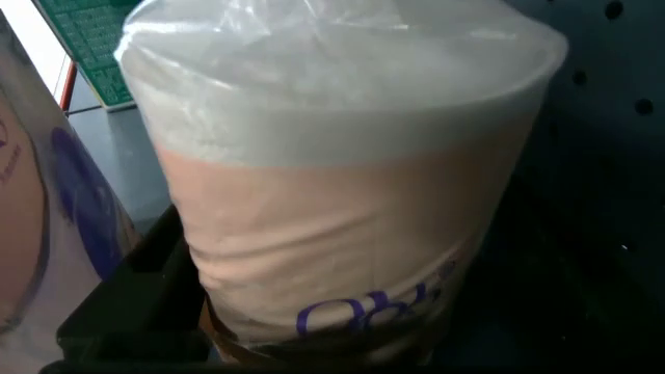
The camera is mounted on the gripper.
Q: What's the z-distance of pixel [70, 81] from the camera? Tell me briefly.
A: The distance between the lens and pixel [70, 81] is 42.8 cm.
Q: In this picture, how far from the camera is pixel [591, 194]? Tell me briefly.
A: Measured from the camera, pixel [591, 194] is 15.2 cm away.
Q: How far back from the lens is pixel [83, 231]? Tell me briefly.
A: In camera coordinates, pixel [83, 231] has a depth of 14.0 cm.
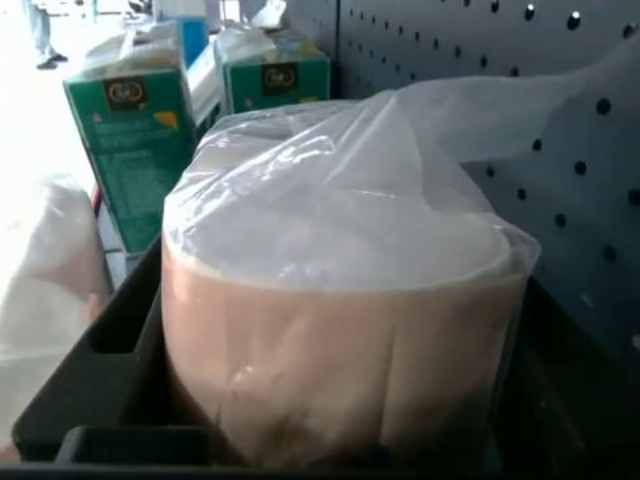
Q: What's the z-distance of the pack located at [342, 307] from the camera? Tell me briefly.
A: The distance between the lens and the pack located at [342, 307] is 7.0 cm.
Q: In this picture, how far from the camera is pixel [326, 310]? Tell me briefly.
A: Measured from the camera, pixel [326, 310] is 7.0 cm away.
Q: How far back from the lens is pixel [136, 304]? Tell me briefly.
A: In camera coordinates, pixel [136, 304] has a depth of 9.6 cm.
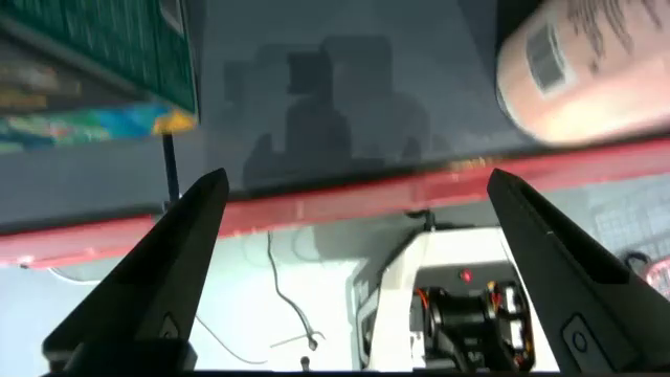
Q: What's the z-distance of pixel [363, 112] from the camera? Tell me briefly.
A: The distance between the lens and pixel [363, 112] is 22.1 cm.
Q: In this picture, how far from the camera is the teal box located at [94, 63]? Tell me briefly.
A: Measured from the camera, the teal box located at [94, 63] is 12.4 cm away.
Q: How far back from the lens is pixel [629, 155]? Tell me briefly.
A: In camera coordinates, pixel [629, 155] has a depth of 21.6 cm.
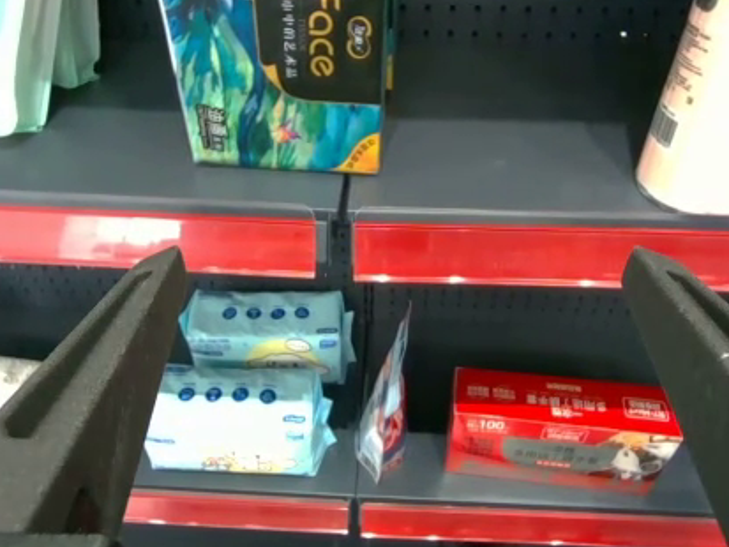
Q: What's the z-distance of pixel [518, 249] from the camera? Tell me briefly.
A: The distance between the lens and pixel [518, 249] is 38.7 cm.
Q: In this picture, how far from the camera is pixel [639, 523]? Tell me briefly.
A: Measured from the camera, pixel [639, 523] is 65.3 cm away.
Q: How far back from the lens is pixel [202, 533]? Tell me briefly.
A: In camera coordinates, pixel [202, 533] has a depth of 86.5 cm.
